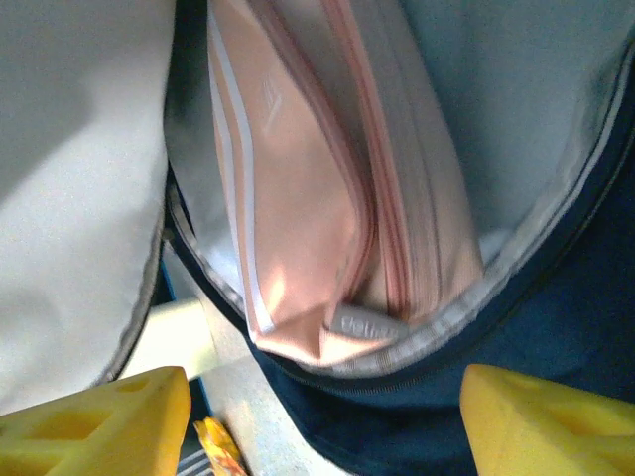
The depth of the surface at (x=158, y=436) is 8 cm.
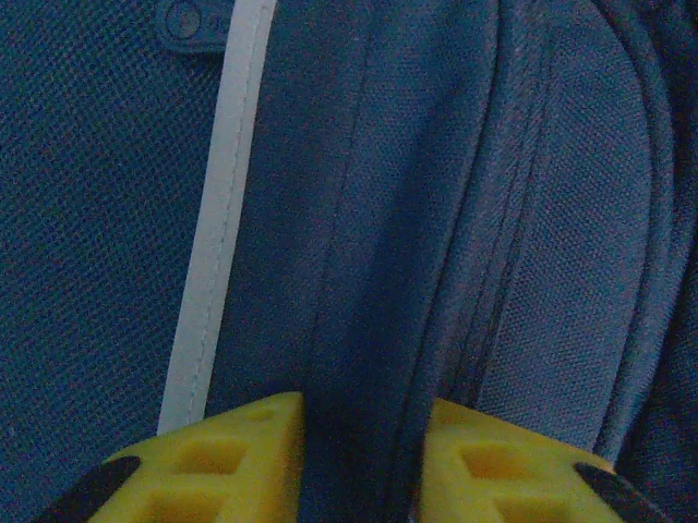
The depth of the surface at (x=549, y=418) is 9 cm.
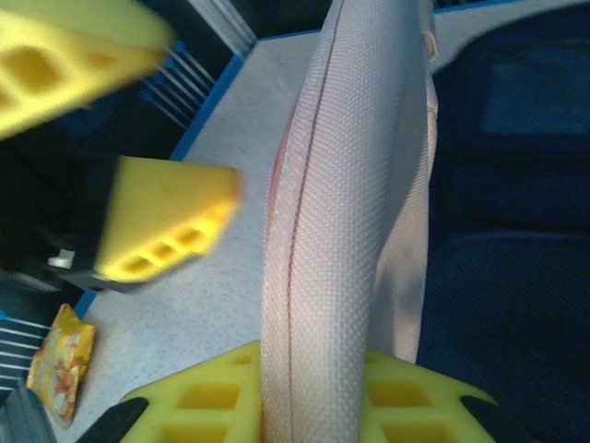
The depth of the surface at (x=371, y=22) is 7 cm.
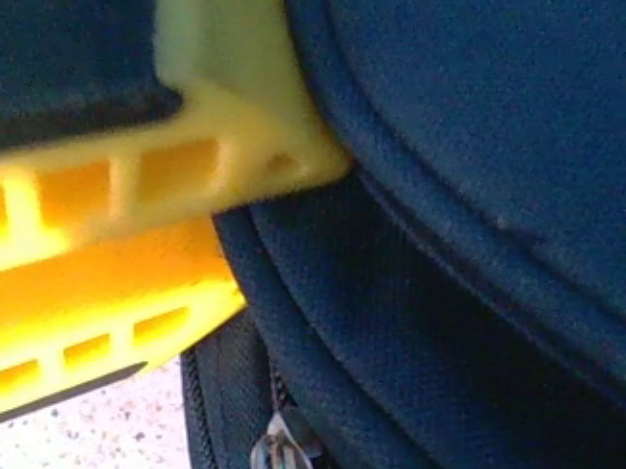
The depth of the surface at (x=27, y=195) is 7 cm.
